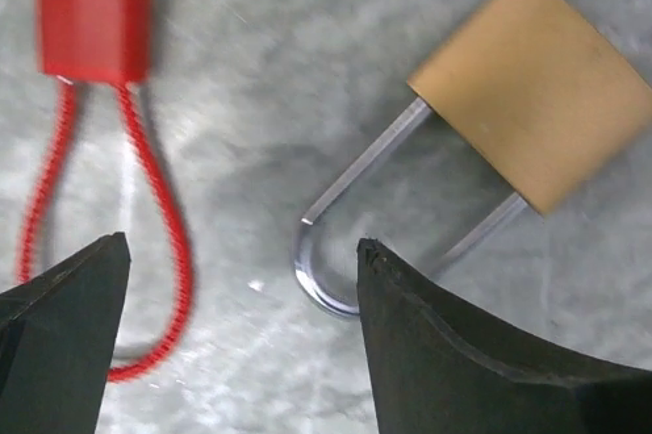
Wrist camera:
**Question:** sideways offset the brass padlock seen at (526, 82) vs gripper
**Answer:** 3.1 inches right

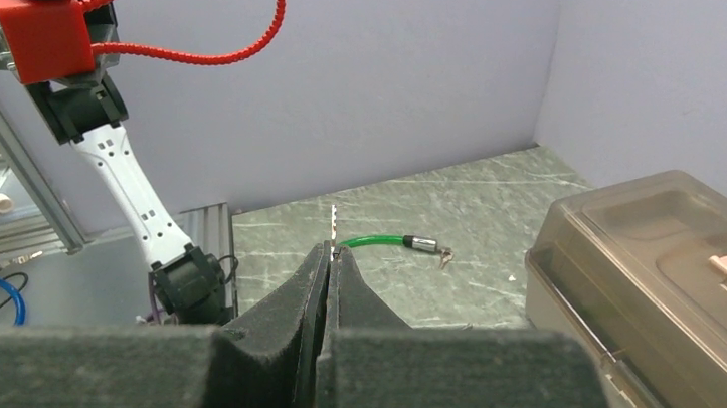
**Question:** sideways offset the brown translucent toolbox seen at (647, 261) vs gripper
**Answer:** 12.0 inches right

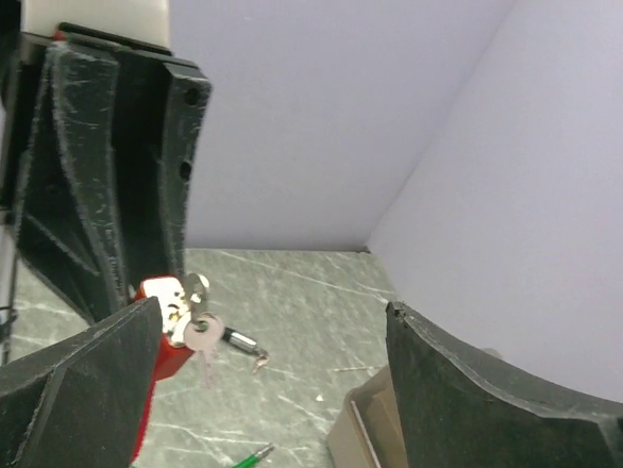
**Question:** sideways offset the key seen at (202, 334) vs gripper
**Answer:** 1.1 inches left

